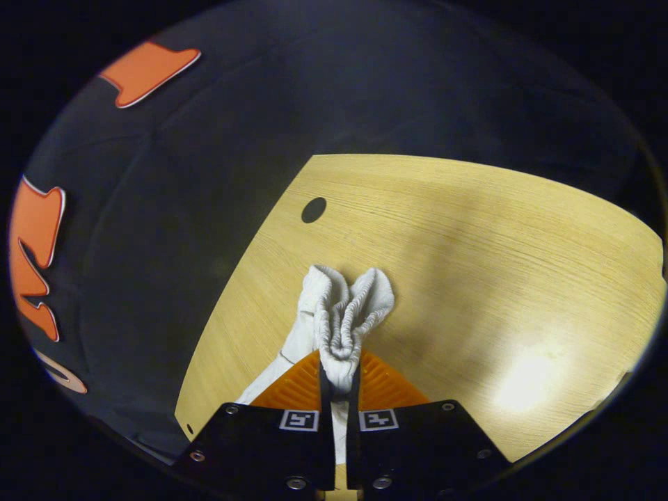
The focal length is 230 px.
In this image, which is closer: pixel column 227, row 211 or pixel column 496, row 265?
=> pixel column 496, row 265
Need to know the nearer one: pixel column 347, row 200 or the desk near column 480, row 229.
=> desk near column 480, row 229
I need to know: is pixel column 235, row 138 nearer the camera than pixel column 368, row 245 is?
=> No
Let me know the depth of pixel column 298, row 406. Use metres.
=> 0.072
